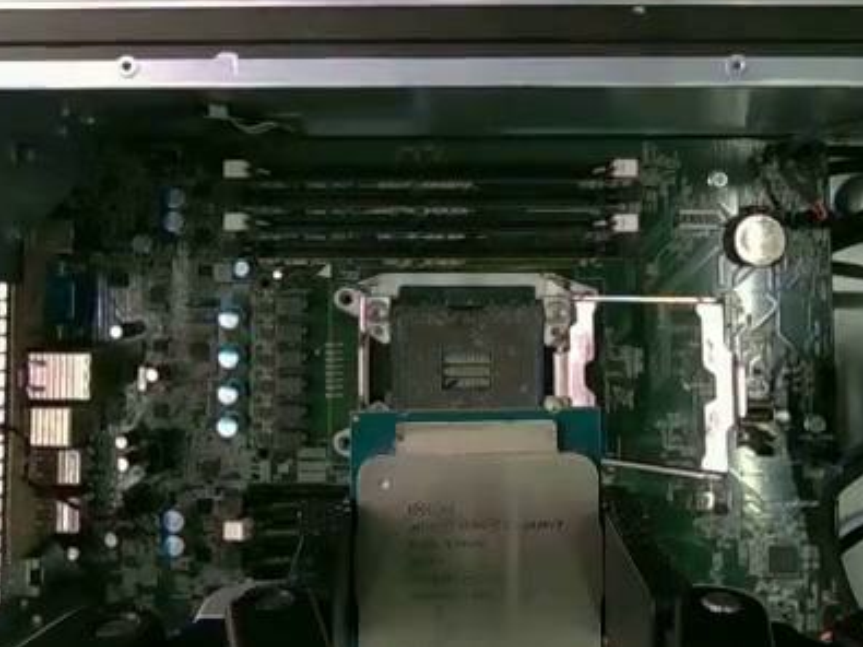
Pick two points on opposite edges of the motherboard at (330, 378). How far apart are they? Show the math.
Real size ≈ 30.0 cm
Endpoints: (29, 376), (833, 382)
Size in the image = √((833 − 29)² + (382 − 376)²) = 804 px
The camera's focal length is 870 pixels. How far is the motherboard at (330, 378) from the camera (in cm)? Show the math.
Depth = focal length × real size / size in the image = 870 × 30.0 / 804 = 32.5 cm
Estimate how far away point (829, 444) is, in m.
0.331
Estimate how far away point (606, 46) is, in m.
0.194
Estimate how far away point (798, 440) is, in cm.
33.3
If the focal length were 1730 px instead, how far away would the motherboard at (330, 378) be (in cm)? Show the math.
Depth = focal length × real size / size in the image = 1730 × 30.0 / 804 = 64.6 cm
